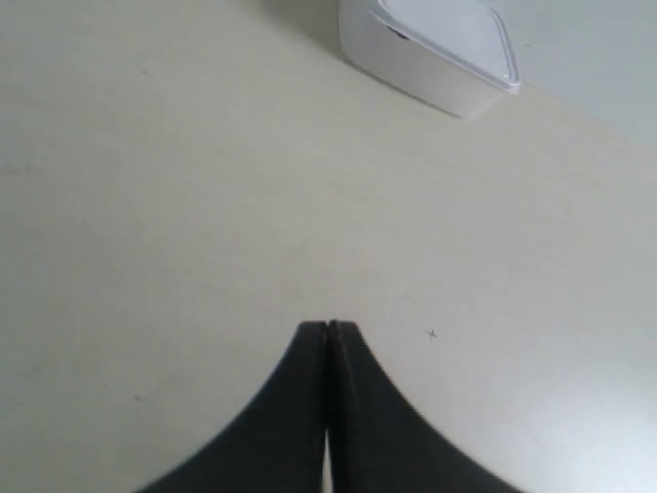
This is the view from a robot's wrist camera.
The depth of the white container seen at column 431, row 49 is 45.3 cm.
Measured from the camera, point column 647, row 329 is 52.7 cm away.
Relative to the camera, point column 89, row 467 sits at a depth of 23.0 cm.
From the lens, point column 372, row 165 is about 42.9 cm away.
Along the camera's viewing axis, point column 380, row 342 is 34.5 cm out.
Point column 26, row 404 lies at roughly 22.9 cm from the camera.
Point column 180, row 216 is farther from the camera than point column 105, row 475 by 8.1 cm.
